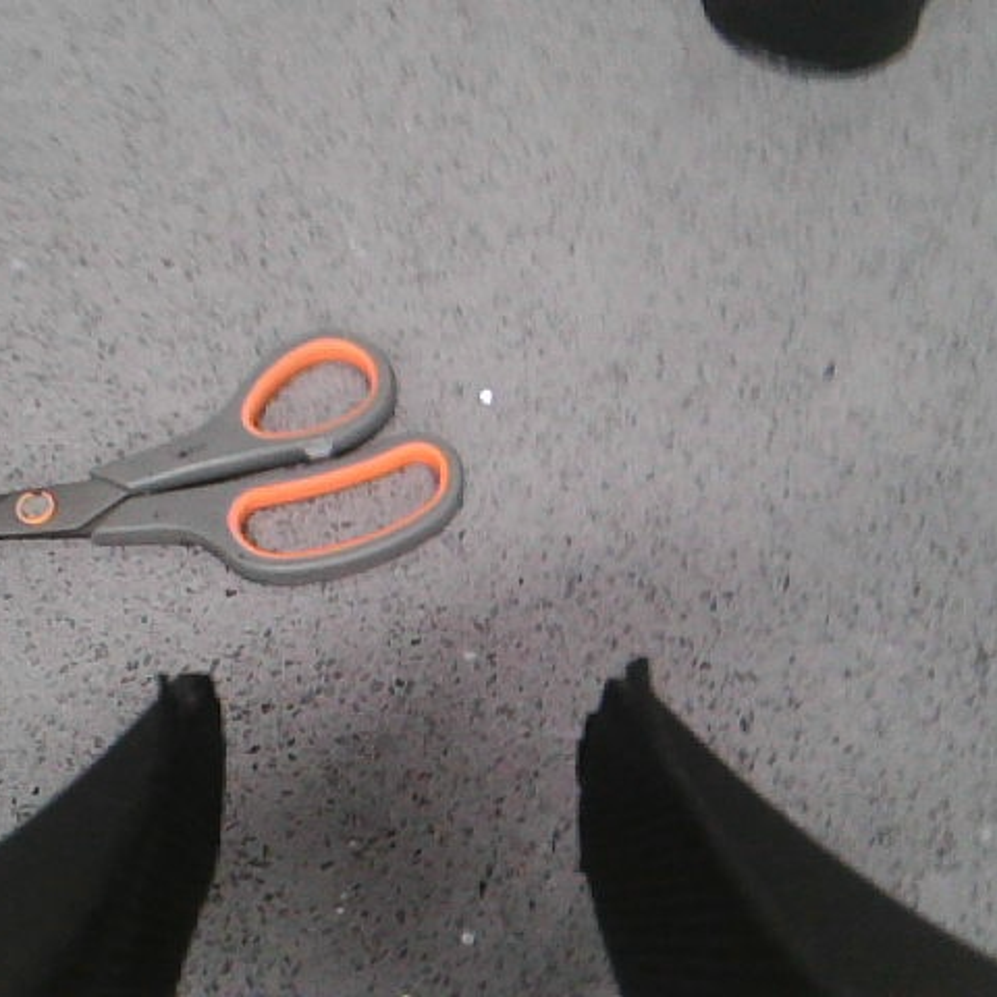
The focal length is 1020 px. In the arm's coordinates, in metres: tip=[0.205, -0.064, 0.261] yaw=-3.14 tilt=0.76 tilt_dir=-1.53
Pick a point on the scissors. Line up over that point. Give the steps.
Scissors: pixel (192, 489)
Going straight down, the gripper lands at: (405, 832)
Offset right in the image: about -0.064 m
Offset up in the image: about 0.091 m
Image right, in the arm's axes = (cos(yaw), sin(yaw)) = (cos(-3.14), sin(-3.14)) = (-1.000, -0.002)
Image up, in the arm's axes = (-sin(yaw), cos(yaw)) = (0.002, -1.000)
Move = offset right * image right + offset up * image up = -0.064 * (-1.000, -0.002) + 0.091 * (0.002, -1.000) = (0.064, -0.091) m
New position = tip + move = (0.205, -0.064) + (0.064, -0.091) = (0.269, -0.155) m
Length of the move = sqrt(0.064^2 + (-0.091)^2) = 0.111 m
Lined up already (within 0.02 m)? 0.111 >= 0.02, so no
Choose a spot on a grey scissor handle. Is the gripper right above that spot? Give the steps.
Grey scissor handle: pixel (229, 447)
Going straight down, the gripper lands at: (405, 832)
Offset right in the image: about -0.054 m
Offset up in the image: about 0.104 m
Image right, in the arm's axes = (cos(yaw), sin(yaw)) = (cos(-3.14), sin(-3.14)) = (-1.000, -0.002)
Image up, in the arm's axes = (-sin(yaw), cos(yaw)) = (0.002, -1.000)
Move = offset right * image right + offset up * image up = -0.054 * (-1.000, -0.002) + 0.104 * (0.002, -1.000) = (0.054, -0.104) m
New position = tip + move = (0.205, -0.064) + (0.054, -0.104) = (0.259, -0.168) m
Length of the move = sqrt(0.054^2 + (-0.104)^2) = 0.117 m
Lined up (within 0.02 m)? 0.117 >= 0.02, so no
